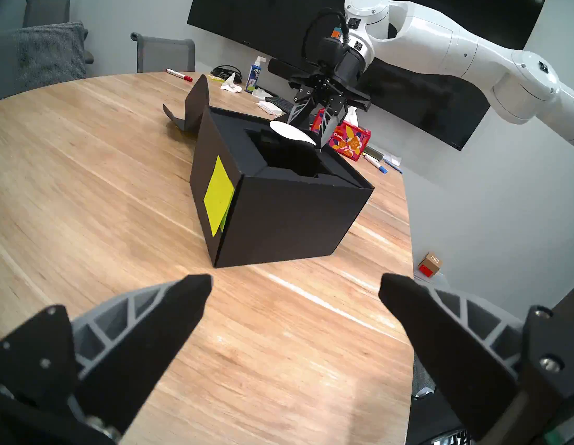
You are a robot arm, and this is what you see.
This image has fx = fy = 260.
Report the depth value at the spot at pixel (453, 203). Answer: Maybe 139.8 cm.
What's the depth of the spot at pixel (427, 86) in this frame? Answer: Maybe 106.4 cm.
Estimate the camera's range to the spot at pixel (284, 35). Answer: About 116.0 cm from the camera.
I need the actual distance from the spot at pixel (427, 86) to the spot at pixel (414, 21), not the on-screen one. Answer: ~89.4 cm
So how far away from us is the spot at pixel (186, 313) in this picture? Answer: 9.2 cm from the camera.
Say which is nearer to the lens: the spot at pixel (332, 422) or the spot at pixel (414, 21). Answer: It's the spot at pixel (332, 422).
